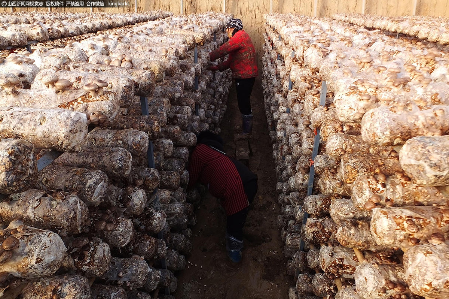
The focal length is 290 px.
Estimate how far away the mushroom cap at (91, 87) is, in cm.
199.1
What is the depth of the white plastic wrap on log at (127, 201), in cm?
225.2
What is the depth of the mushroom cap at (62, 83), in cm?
199.8
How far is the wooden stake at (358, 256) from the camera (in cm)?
198.0
